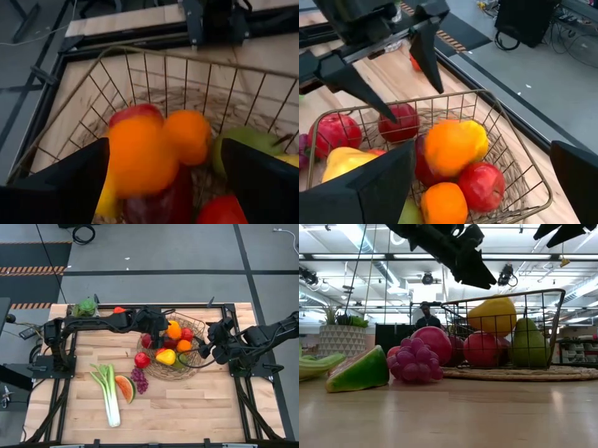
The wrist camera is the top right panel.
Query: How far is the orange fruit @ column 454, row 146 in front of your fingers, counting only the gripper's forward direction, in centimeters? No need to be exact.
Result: 19 cm
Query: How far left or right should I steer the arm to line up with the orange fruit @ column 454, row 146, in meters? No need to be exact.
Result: 0.03 m left
